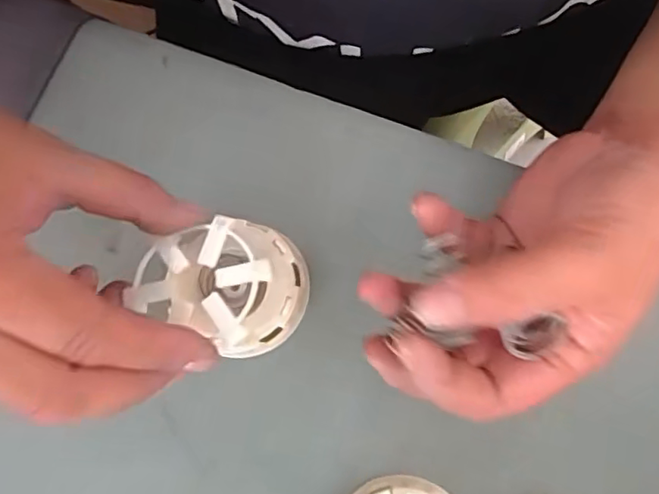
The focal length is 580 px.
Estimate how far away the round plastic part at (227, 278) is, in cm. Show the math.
Opposite edges: (152, 243), (301, 320)
Real span ≈ 7.4 cm
Span in the image = √((301 - 152)² + (320 - 243)²) = 168 px
Depth = focal length × real span / span in the image = 580 × 7.4 / 168 = 25.5 cm
